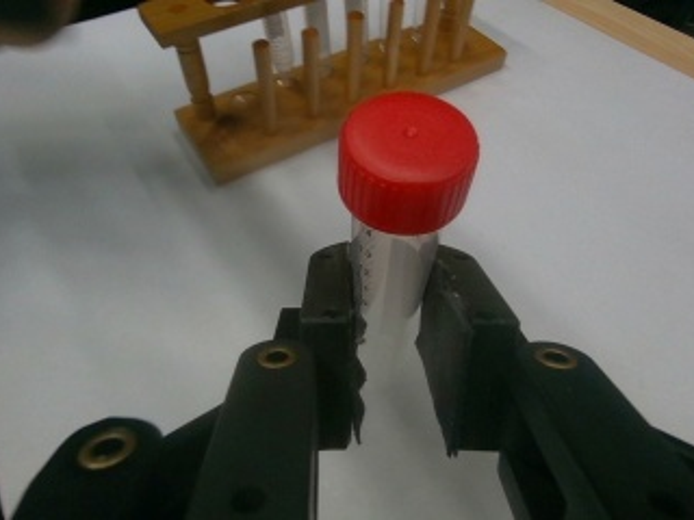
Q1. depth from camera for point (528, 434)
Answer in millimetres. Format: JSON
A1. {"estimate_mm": 69}

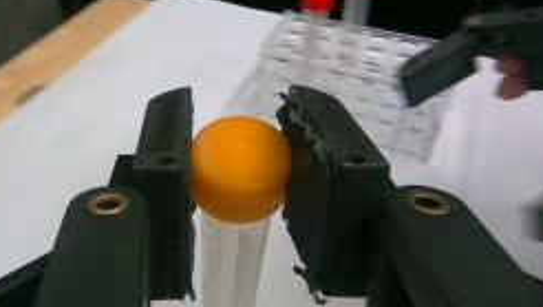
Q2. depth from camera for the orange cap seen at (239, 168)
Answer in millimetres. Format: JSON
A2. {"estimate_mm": 90}

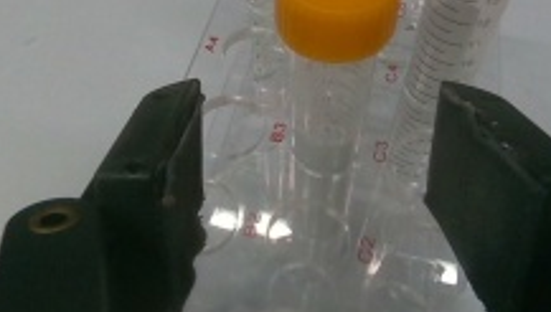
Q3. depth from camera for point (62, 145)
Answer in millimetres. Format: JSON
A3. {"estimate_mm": 212}

